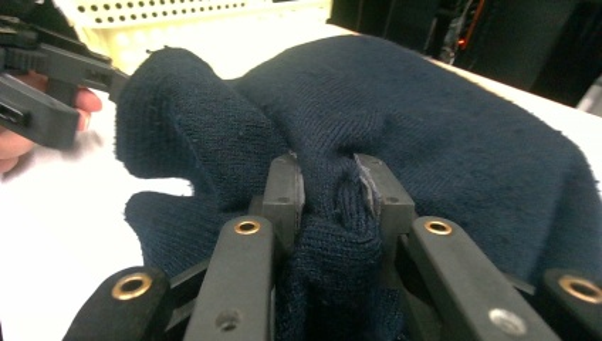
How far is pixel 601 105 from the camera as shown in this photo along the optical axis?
1241mm

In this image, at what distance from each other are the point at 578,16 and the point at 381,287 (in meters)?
1.606

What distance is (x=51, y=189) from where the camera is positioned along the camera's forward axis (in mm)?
222

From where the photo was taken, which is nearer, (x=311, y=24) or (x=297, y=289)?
(x=297, y=289)

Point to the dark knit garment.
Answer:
(439, 142)

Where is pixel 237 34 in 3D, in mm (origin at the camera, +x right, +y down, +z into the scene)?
(-70, -152, 345)

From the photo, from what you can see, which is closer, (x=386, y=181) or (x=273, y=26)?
(x=386, y=181)

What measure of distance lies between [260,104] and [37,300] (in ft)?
0.526

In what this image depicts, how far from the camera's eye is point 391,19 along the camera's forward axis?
4.484 feet

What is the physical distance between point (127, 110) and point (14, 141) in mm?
167

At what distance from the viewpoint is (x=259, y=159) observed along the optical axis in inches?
4.23

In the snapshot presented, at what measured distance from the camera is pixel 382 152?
0.382 feet

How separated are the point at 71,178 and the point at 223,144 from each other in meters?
0.199

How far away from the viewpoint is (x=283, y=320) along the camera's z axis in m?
0.074

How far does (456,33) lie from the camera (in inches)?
64.87

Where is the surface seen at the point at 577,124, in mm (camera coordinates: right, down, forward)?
(311, -52, 345)

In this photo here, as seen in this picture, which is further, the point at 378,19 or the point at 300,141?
the point at 378,19

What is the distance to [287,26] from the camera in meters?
0.382
